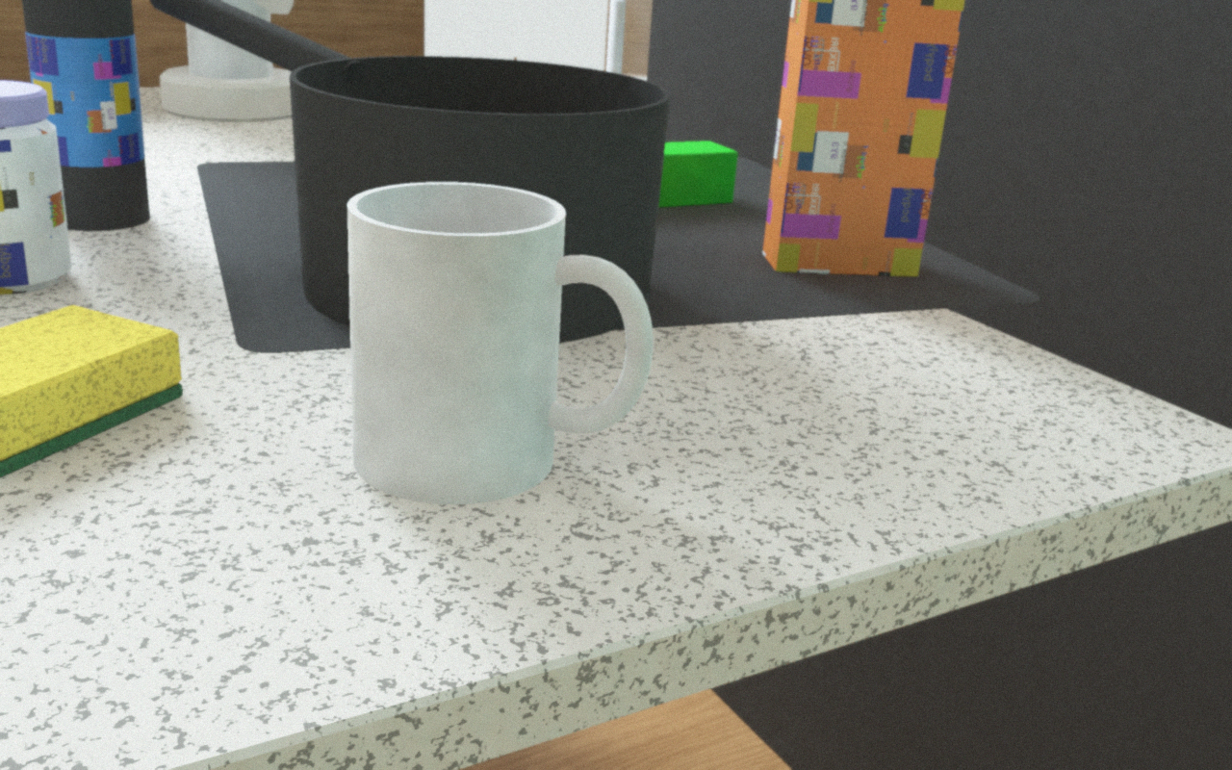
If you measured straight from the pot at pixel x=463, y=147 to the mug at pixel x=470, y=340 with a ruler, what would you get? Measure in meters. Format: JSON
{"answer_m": 0.164}

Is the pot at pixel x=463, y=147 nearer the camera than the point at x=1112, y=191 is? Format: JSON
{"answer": true}

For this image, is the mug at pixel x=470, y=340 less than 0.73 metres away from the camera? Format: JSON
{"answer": true}

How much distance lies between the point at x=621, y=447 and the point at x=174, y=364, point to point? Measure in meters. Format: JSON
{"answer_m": 0.191}

